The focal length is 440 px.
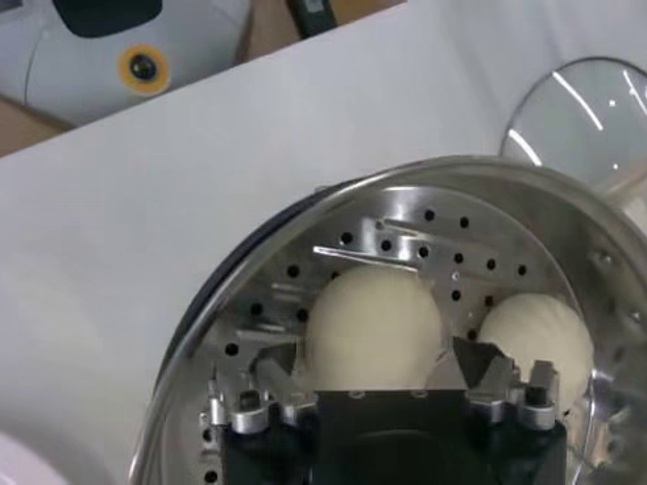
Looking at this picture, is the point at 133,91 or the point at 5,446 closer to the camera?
the point at 5,446

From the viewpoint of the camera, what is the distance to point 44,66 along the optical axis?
81.9cm

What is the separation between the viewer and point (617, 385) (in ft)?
0.893

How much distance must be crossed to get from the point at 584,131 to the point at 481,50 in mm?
151

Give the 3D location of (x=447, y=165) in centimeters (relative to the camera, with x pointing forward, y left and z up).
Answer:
(18.1, -5.3, 3.3)

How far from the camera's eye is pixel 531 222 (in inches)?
10.61

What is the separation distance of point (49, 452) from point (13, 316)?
0.356ft

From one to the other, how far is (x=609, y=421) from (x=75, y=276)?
1.329 ft

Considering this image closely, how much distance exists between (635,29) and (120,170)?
1.875ft

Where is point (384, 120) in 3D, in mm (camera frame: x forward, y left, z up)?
(411, -58, 116)

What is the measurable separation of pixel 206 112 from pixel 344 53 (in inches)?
5.43

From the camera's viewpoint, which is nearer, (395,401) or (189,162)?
(395,401)

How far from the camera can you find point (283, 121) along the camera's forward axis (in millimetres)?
390

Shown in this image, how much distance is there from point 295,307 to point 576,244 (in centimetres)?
17.9

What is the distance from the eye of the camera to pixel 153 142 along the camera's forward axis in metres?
0.365

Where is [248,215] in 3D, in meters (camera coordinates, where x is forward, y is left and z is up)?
(0.381, 0.064, 0.023)

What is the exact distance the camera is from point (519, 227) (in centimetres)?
27.4

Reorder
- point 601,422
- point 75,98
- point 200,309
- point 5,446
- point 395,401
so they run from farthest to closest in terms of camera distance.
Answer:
point 75,98
point 5,446
point 601,422
point 200,309
point 395,401

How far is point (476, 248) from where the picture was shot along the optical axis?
268 mm

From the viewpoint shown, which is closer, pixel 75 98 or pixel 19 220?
pixel 19 220

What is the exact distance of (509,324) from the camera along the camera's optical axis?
252 mm

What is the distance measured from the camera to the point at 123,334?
35.9cm

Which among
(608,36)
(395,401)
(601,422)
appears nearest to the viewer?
(395,401)
